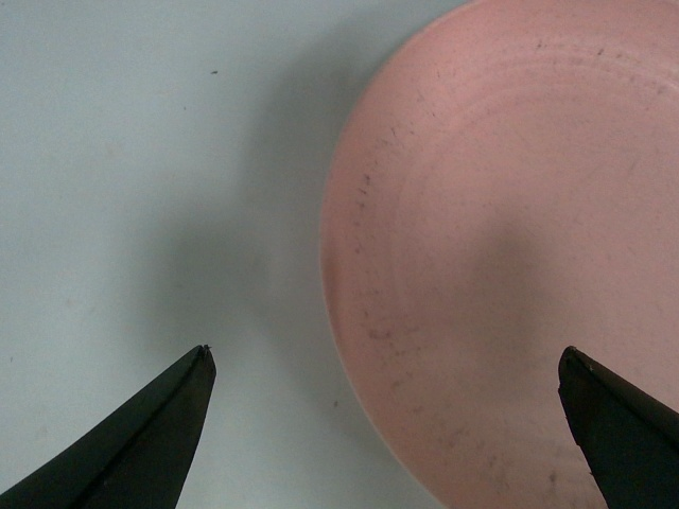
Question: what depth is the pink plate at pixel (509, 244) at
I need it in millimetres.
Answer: ~168mm

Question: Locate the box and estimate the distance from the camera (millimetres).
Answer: I'd need a view that shows the box, and this one doesn't.

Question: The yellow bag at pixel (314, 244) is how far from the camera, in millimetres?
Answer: I don't see any yellow bag in this image.

